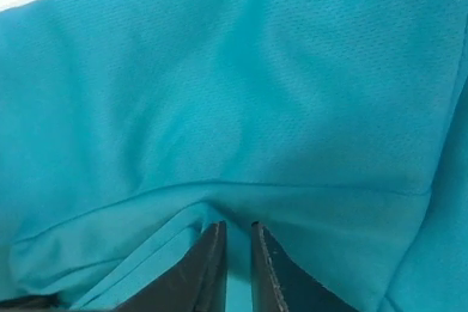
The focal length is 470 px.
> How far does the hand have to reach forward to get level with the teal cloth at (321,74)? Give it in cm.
3.1
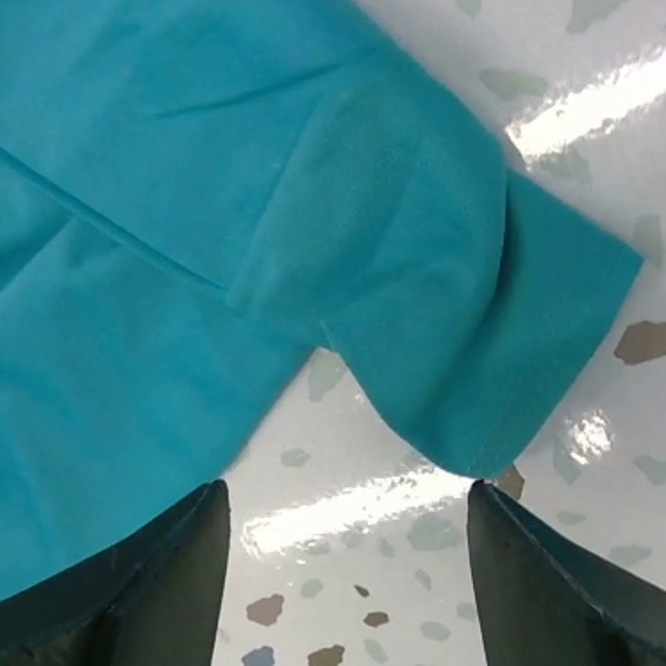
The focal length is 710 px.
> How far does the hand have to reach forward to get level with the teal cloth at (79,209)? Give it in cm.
12.2
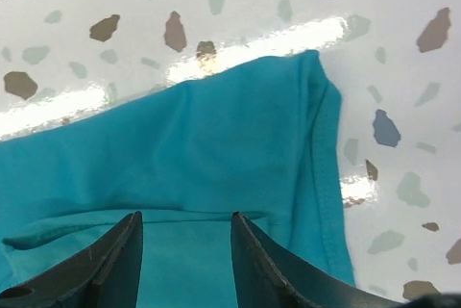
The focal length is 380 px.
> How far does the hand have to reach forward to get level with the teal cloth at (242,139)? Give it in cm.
5.9
